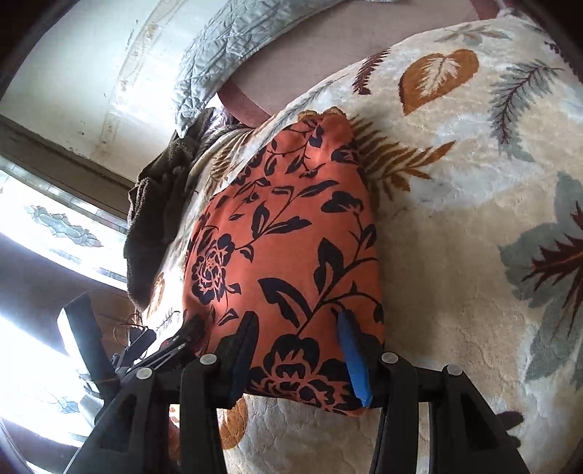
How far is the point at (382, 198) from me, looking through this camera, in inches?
I'd estimate 7.0 in.

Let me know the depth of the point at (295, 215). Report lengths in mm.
I'd estimate 169 mm.

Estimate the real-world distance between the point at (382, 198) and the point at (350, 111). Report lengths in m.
Estimated: 0.165 m.

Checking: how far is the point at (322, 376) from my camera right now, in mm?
I'd say 109 mm.

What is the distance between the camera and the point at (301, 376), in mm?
114 mm.

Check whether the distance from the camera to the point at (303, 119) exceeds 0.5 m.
No.

